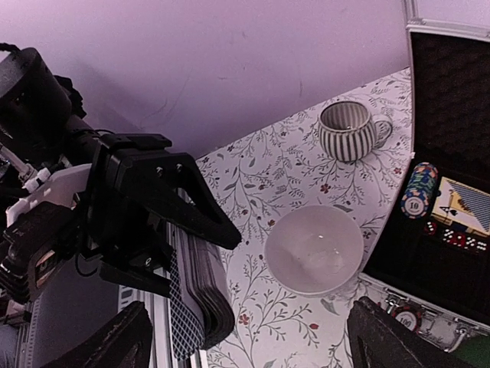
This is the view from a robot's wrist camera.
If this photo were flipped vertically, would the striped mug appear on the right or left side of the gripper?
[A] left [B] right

B

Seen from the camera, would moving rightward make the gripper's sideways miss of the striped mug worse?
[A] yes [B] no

B

